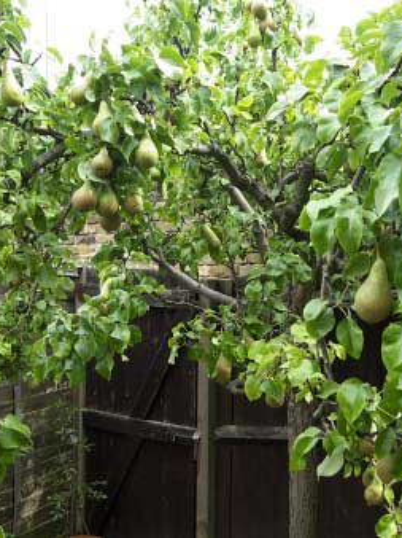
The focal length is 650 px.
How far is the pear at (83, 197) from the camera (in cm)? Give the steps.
Endpoints: (84, 183), (84, 212)
Physical span ≈ 6.5 cm
Apparent span = 212 - 183 = 29 px
Depth = focal length × physical span / apparent span = 650 × 6.5 / 29 = 145.7 cm
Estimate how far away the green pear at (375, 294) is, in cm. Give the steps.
Endpoints: (385, 262), (355, 313)
Physical span ≈ 8.9 cm
Apparent span = √((385 - 355)² + (313 - 262)²) = 59 px
Depth = focal length × physical span / apparent span = 650 × 8.9 / 59 = 98.1 cm
